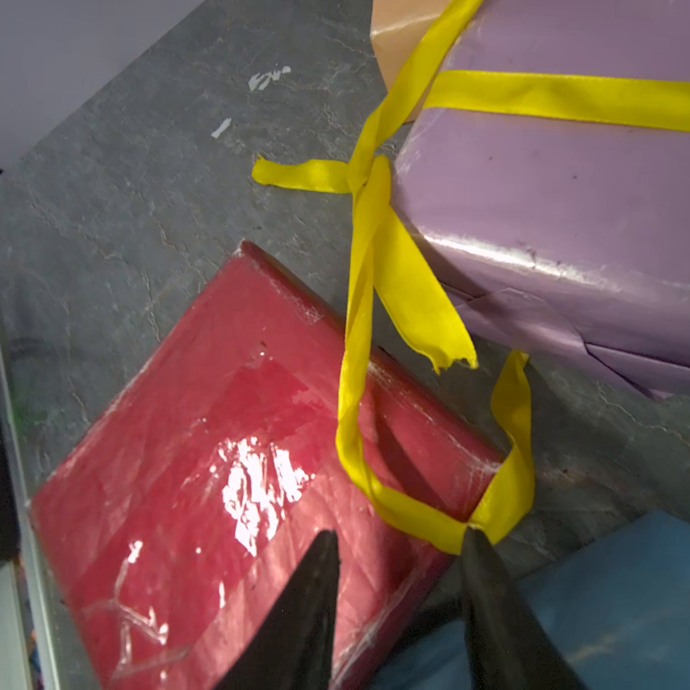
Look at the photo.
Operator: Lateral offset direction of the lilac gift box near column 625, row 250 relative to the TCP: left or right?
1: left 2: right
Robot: 2
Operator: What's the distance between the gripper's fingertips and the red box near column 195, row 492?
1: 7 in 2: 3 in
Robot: 2
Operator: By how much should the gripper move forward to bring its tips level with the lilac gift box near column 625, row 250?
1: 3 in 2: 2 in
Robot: 2
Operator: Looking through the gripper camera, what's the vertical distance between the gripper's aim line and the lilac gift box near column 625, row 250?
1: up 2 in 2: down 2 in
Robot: 1
